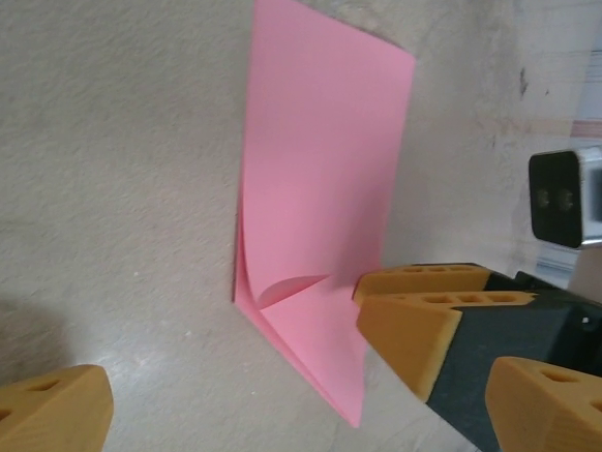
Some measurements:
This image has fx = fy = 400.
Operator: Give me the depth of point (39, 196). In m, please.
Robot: 0.084 meters.
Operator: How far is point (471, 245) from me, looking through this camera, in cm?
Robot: 33.4 centimeters.
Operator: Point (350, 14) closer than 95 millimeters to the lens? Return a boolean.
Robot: False
